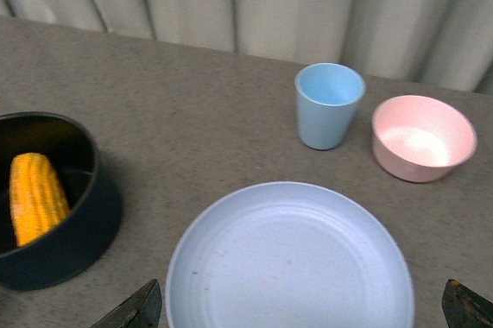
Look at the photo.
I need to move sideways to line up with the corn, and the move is 0.24 metres left.
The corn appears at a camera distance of 0.34 metres.
